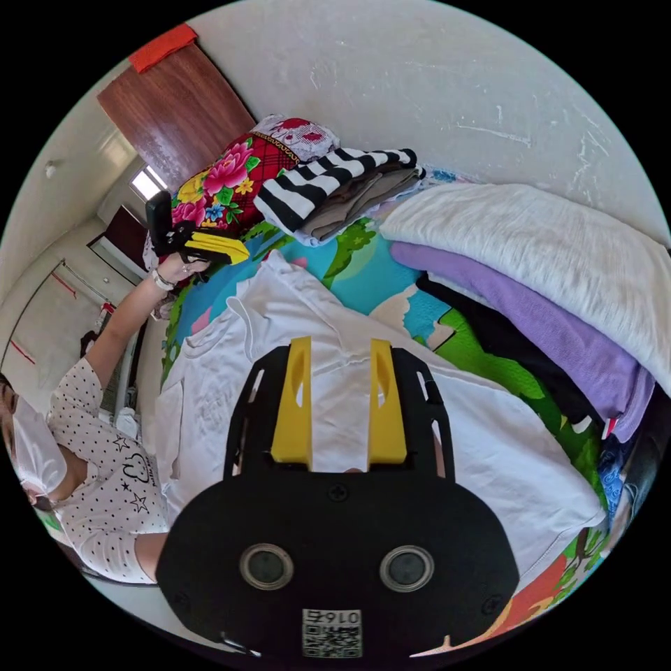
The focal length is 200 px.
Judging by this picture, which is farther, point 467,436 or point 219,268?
point 219,268

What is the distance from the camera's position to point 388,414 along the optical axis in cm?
7.2

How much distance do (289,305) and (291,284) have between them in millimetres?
45

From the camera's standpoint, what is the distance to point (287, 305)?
1.107 feet

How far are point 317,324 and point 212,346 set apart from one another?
0.932 feet

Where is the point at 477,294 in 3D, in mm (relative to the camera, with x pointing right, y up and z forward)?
(161, 54, 192)

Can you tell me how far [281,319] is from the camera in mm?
331

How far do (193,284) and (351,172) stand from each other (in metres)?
0.681

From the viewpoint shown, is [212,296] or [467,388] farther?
[212,296]

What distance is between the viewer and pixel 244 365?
33.1 cm

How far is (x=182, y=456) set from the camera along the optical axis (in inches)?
11.57

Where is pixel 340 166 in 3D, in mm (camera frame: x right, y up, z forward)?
(4, 402, 346)

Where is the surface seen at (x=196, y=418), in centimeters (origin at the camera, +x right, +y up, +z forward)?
(-29.3, -15.8, 32.5)

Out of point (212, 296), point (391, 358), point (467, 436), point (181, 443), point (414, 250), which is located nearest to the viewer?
point (391, 358)

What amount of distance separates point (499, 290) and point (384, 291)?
0.564 ft

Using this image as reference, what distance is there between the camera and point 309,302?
12.48 inches

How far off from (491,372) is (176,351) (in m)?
0.747

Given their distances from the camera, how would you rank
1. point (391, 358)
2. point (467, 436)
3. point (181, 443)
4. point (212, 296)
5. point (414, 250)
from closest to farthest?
point (391, 358) < point (467, 436) < point (414, 250) < point (181, 443) < point (212, 296)

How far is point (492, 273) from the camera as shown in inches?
6.39

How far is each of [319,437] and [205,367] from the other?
32.7 centimetres

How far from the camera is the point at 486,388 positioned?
16.9 cm

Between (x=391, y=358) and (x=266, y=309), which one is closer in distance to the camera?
(x=391, y=358)

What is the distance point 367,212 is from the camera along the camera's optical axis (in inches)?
16.15
